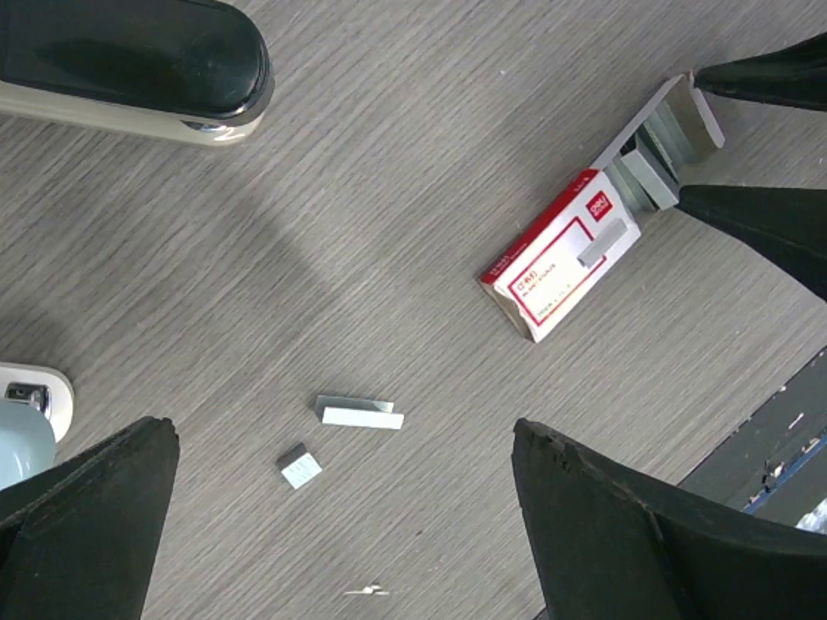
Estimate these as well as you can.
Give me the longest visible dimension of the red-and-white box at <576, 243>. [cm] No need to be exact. About 7 centimetres.
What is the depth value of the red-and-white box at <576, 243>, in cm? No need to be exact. About 25 centimetres.
